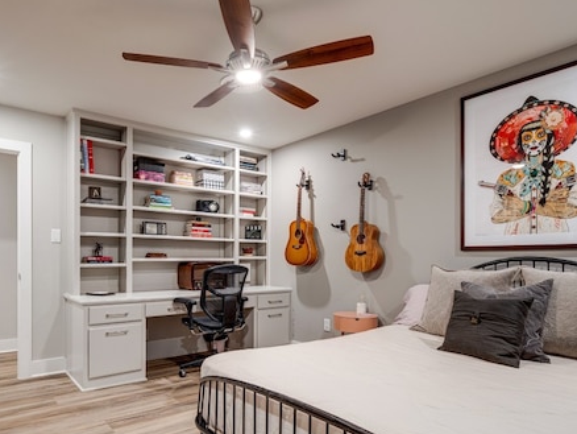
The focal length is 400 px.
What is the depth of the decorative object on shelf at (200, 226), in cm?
442.6
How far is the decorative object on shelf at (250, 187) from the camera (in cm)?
481.6
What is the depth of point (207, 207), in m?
4.453
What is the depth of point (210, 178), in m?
4.457
